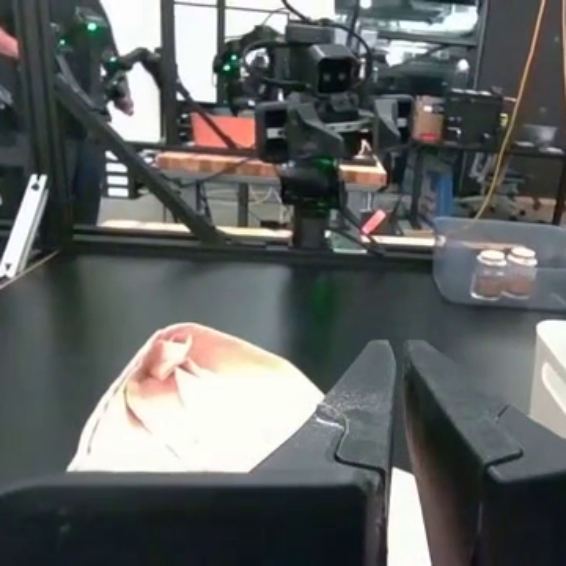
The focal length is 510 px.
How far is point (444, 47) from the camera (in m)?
4.302
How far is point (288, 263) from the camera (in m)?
0.757
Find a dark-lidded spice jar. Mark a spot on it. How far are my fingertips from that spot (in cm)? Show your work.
Where the fingertips would meet: pixel (408, 364), depth ~ 10.9 cm
Dark-lidded spice jar: pixel (489, 282), depth ~ 64.7 cm
Forward = object depth - fingertip depth = 64.7 - 10.9 = 53.8 cm
Right of the fingertips ~ 15.5 cm
Down from the fingertips ~ -1.3 cm
Straight-line distance = sqrt(forward**2 + right**2 + down**2) = sqrt(53.8**2 + 15.5**2 + (-1.3)**2) = 56.0 cm
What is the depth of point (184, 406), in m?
0.361
